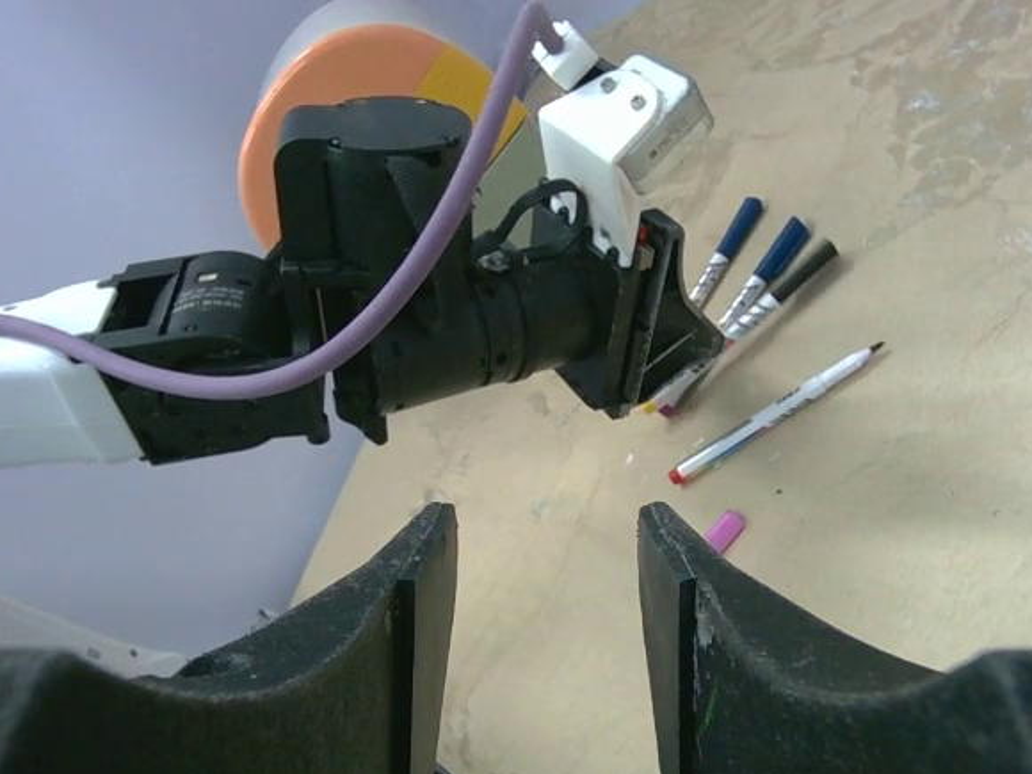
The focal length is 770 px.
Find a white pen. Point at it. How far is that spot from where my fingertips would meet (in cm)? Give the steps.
Where the fingertips would meet: at (547, 519), depth: about 15.0 cm
White pen: at (716, 452), depth: about 42.9 cm
Ahead = object depth - fingertip depth = 42.9 - 15.0 = 27.9 cm
Right of the fingertips: about 9.1 cm
Down from the fingertips: about -0.7 cm
Straight-line distance = sqrt(ahead^2 + right^2 + down^2) = sqrt(27.9^2 + 9.1^2 + (-0.7)^2) = 29.4 cm
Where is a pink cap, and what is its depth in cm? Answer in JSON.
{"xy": [732, 525], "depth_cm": 39.8}
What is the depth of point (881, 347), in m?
0.382
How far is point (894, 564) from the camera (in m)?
0.331
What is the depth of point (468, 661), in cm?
52.3
